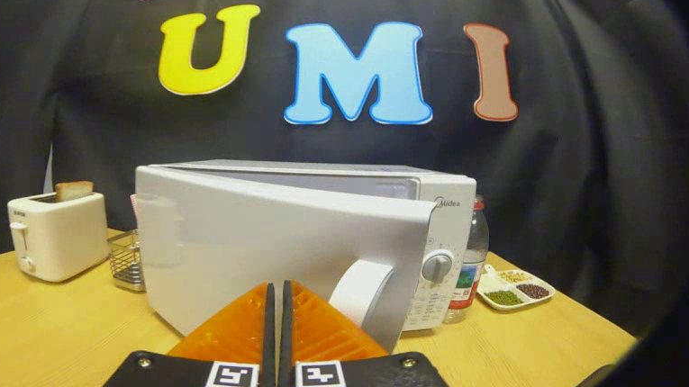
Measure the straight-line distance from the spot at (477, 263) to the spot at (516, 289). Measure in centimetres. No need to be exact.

19 cm.

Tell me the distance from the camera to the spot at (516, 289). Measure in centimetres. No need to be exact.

46 cm.

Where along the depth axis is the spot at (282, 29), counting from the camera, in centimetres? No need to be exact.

63 cm.

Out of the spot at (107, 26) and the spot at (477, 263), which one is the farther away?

The spot at (107, 26).

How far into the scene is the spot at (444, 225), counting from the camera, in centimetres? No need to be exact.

32 cm.

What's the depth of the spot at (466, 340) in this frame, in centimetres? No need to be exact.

34 cm.

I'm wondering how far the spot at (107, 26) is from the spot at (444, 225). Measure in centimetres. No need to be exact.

115 cm.

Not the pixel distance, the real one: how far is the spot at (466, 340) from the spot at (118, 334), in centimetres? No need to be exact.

46 cm.

